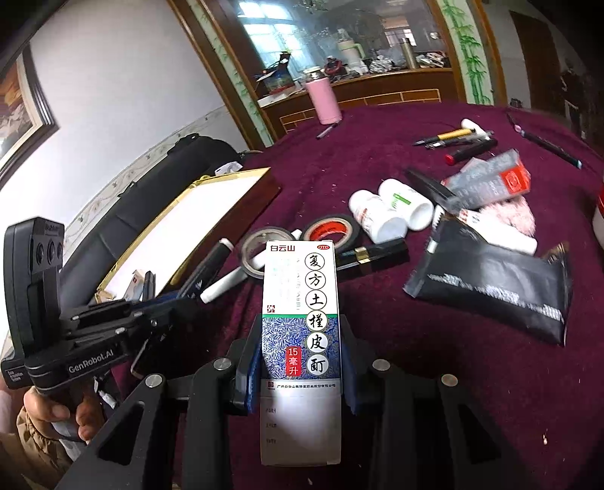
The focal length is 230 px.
Which of the surface at <406, 331> or the surface at <438, 218> is the shorter distance from the camera? Answer in a sentence.
That would be the surface at <406, 331>.
Depth of the surface at <421, 105> from the viewer in centimetres? Tell me briefly.
47.7 centimetres from the camera.
Please tell me the depth of the surface at <366, 230> as seen from the camera. Report lengths in centimetres. Answer in a sentence.
That's 19.6 centimetres.
From where this photo was taken, how far away is the surface at <463, 284> in centimetres? Answer in a sentence.
The camera is 11.8 centimetres from the surface at <463, 284>.
Say whether the surface at <405, 198> is located less than 30 centimetres from the camera that shot this. (yes/no)
Yes.
How far is the surface at <252, 77> from where the picture was taken in centimetres? Tell me briefly.
About 114.3 centimetres.
Find the real distance, not the image one, between the surface at <366, 230> and the surface at <438, 218>. Report lengths in centimetres. Tell me briefly.
Best guess: 6.4 centimetres.
